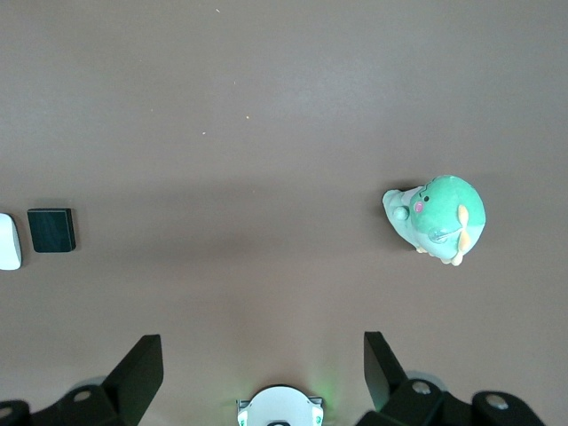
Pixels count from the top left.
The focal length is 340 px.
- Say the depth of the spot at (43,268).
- 26.4 inches
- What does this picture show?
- A teal and white plush toy lies on a plain greyish surface, with a dark square object and a partly visible white object at the left and black gripper fingers and a white rounded device along the bottom edge.
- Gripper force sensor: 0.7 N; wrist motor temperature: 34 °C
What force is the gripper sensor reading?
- 0.7 N
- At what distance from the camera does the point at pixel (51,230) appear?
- 24.9 inches
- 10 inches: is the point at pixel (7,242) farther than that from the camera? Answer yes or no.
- Yes
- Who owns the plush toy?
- I can't tell who owns it from the photo.
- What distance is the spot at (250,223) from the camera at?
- 25.8 inches
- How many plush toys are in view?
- Just one.
